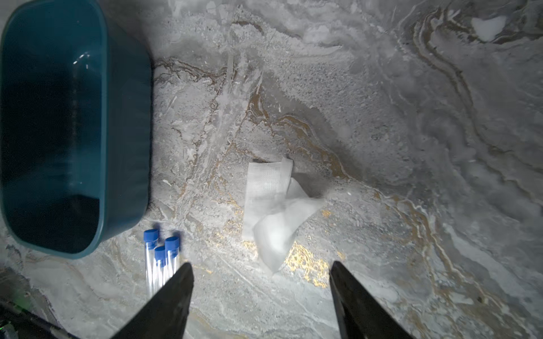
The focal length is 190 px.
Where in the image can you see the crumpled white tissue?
[273,211]

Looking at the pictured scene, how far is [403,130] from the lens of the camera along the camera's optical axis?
16.6cm

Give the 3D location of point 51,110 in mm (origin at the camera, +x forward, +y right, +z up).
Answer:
(253, -282, 70)

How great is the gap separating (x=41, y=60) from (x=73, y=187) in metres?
0.157

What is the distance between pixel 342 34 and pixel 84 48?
323 millimetres

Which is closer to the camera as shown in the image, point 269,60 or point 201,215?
point 269,60

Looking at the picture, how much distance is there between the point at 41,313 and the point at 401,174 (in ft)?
1.782

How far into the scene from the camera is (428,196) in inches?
6.37

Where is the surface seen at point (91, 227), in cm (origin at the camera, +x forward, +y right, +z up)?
(25.2, -22.7, -7.6)

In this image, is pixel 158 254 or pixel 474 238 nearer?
pixel 474 238

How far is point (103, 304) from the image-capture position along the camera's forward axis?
26.9 cm

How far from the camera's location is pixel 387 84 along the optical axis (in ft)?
0.553

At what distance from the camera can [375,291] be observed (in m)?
0.174

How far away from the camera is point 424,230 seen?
0.534ft

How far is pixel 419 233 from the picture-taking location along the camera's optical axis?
6.46 inches

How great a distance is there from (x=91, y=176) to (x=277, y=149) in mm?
268

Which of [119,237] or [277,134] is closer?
[277,134]

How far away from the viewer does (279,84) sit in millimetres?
195
